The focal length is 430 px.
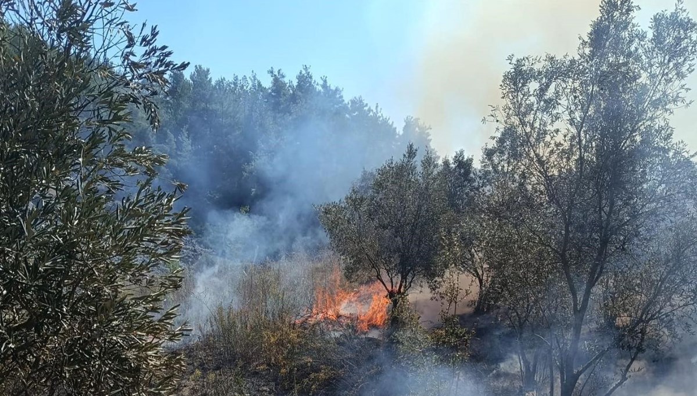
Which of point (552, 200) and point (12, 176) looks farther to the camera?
point (552, 200)

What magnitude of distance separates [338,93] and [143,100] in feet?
147

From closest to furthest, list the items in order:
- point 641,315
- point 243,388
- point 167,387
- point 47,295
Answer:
point 47,295 → point 167,387 → point 641,315 → point 243,388

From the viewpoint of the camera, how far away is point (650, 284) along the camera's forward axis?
22.3ft

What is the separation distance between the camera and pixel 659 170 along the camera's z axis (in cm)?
618

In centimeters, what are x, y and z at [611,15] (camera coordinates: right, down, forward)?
(373, -259, 614)

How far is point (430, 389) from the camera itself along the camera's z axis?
24.7 feet

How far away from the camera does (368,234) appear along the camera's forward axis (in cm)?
1255

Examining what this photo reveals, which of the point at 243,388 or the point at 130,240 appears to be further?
the point at 243,388

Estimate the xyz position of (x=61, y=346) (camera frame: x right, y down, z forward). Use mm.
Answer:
(-1943, 1010, 2930)

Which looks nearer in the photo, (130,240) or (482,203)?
(130,240)

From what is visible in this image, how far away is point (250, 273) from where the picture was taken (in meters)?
15.7

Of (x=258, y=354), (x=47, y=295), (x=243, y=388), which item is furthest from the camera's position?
(x=258, y=354)

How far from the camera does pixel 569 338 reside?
835 centimetres

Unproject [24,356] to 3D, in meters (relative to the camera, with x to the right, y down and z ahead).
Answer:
(-2.18, 1.07, 2.90)

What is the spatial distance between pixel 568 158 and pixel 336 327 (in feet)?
27.8

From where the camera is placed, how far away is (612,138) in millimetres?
6172

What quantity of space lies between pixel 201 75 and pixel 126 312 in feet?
132

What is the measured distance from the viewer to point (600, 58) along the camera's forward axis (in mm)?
6223

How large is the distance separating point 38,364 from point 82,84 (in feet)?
6.74

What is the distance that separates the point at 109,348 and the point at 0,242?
40.7 inches

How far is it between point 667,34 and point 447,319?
566cm

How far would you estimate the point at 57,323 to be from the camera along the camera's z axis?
2912 mm
